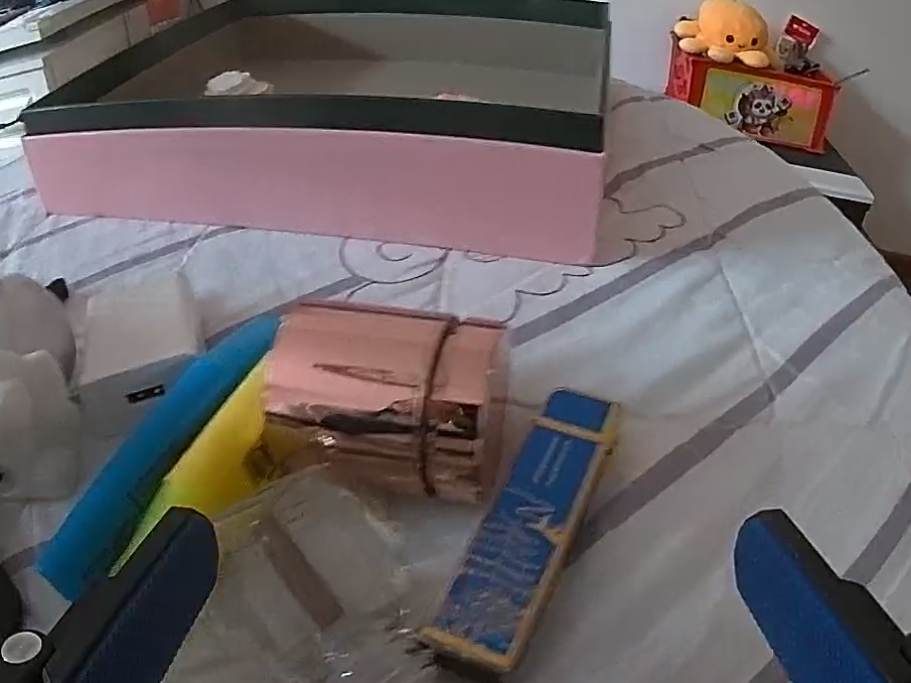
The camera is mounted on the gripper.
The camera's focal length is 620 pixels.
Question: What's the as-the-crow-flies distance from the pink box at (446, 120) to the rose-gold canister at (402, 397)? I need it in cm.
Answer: Looks like 11.5 centimeters.

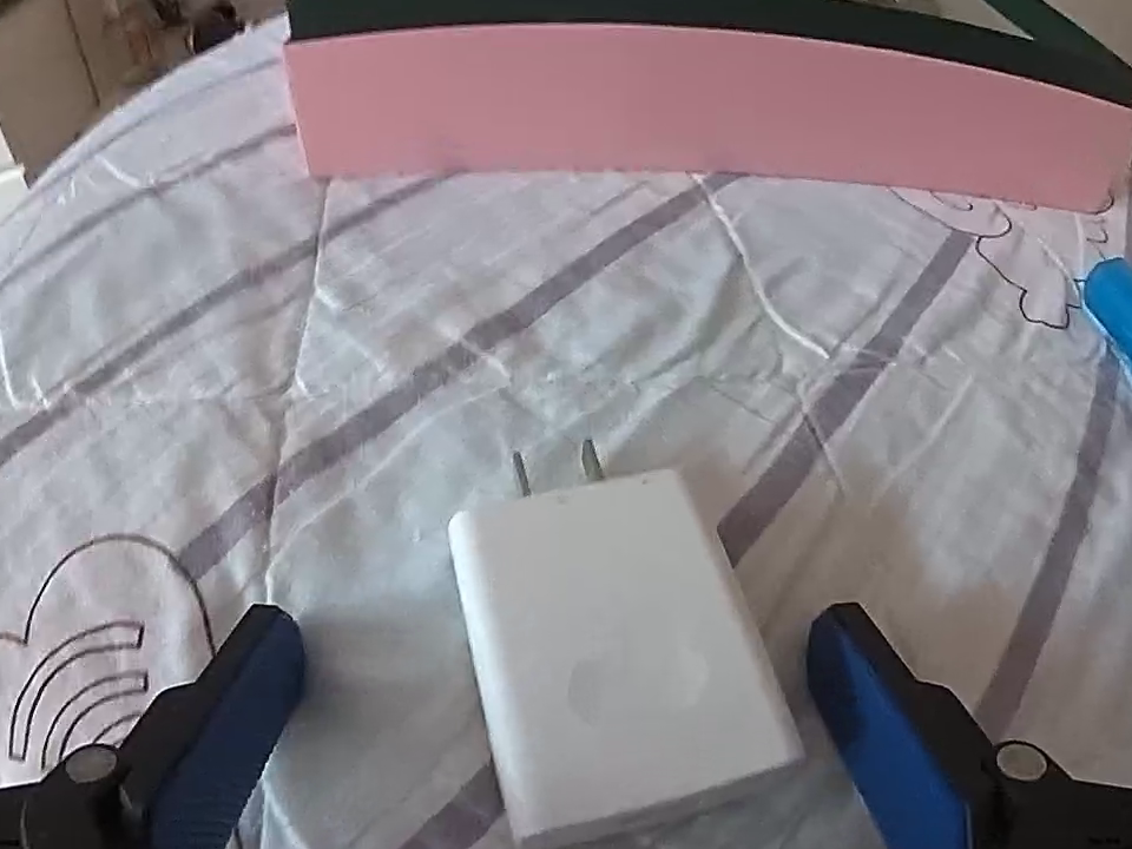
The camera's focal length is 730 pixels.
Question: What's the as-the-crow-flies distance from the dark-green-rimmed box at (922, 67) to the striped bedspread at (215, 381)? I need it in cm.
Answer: Looks like 20.8 centimeters.

